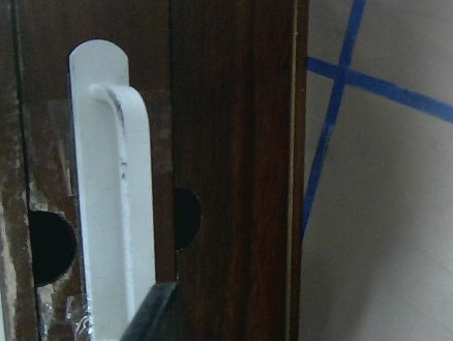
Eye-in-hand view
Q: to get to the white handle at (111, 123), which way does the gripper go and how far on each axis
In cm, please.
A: left by 10 centimeters, up by 4 centimeters and forward by 9 centimeters
